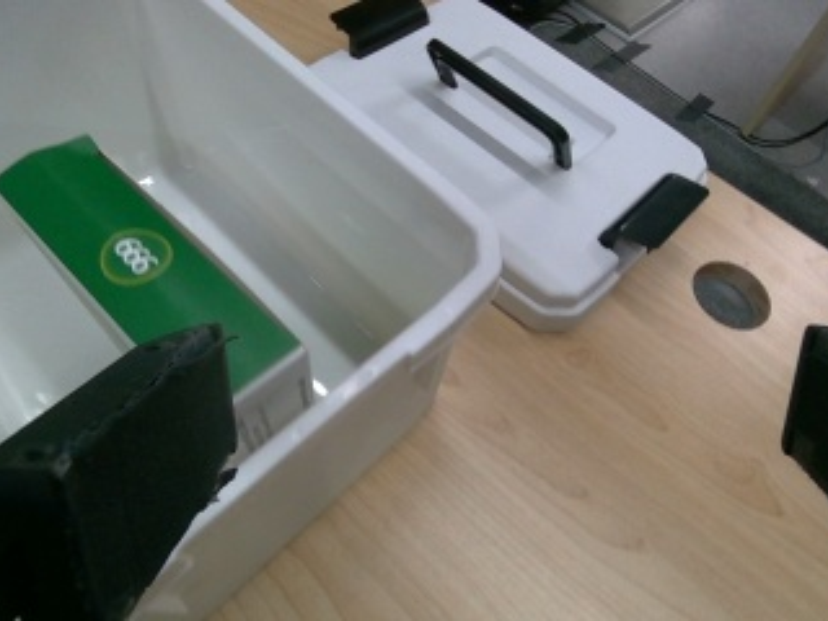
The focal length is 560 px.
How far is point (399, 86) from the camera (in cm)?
36.0
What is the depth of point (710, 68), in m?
1.552
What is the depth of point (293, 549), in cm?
24.1
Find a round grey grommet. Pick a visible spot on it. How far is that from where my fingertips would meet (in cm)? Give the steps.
Where the fingertips would meet: at (506, 342), depth ≈ 11.2 cm
Round grey grommet: at (730, 296), depth ≈ 34.8 cm
Forward = object depth − fingertip depth = 34.8 − 11.2 = 23.6 cm
Right of the fingertips ≈ 15.8 cm
Down from the fingertips ≈ -1.5 cm
Distance = √(forward² + right² + down²) = √(23.6² + 15.8² + (-1.5)²) = 28.4 cm
